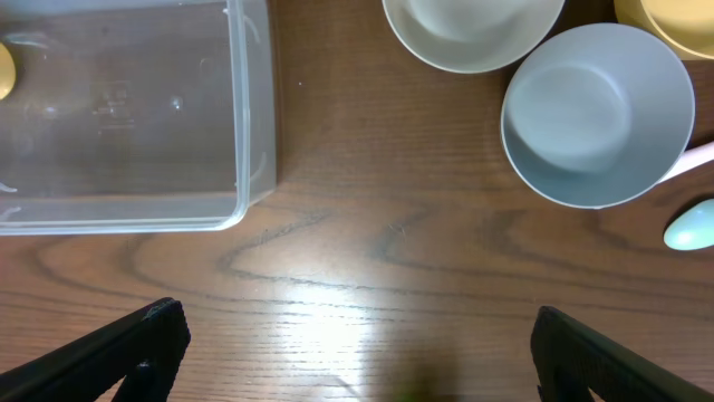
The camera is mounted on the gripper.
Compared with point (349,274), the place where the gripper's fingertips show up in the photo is lower.
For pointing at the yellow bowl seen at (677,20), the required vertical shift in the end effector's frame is up.
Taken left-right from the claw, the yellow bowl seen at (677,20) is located 23.5 centimetres right.
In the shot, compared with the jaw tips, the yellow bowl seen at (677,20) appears higher.
